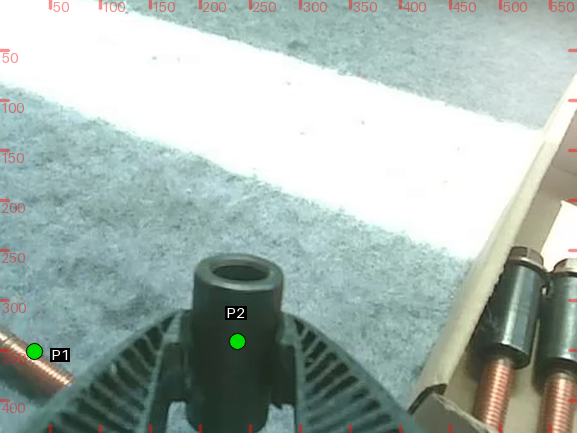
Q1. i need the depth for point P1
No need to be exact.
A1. 19 centimeters

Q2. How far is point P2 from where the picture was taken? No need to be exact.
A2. 12 centimeters

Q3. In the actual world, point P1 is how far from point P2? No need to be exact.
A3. 11 centimeters

